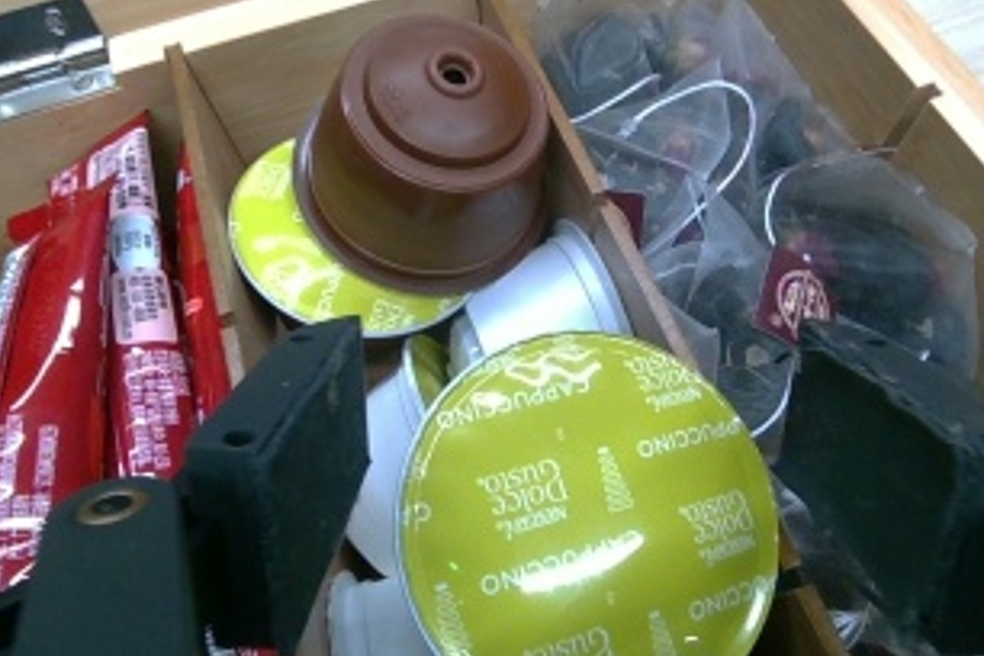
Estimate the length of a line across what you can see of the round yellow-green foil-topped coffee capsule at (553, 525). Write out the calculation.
True size ~ 5.3 cm
Edge pixels: (400, 525), (776, 525)
Size in pixels = 776 - 400 = 376 px
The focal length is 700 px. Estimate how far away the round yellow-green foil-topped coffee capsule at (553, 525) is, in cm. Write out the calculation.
Depth = focal length * true size / size in pixels = 700 * 5.3 / 376 = 9.9 cm
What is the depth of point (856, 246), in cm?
13.8
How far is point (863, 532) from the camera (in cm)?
7.9
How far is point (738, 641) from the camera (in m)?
0.093
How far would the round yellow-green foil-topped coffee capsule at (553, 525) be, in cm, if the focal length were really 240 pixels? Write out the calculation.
Depth = focal length * true size / size in pixels = 240 * 5.3 / 376 = 3.4 cm
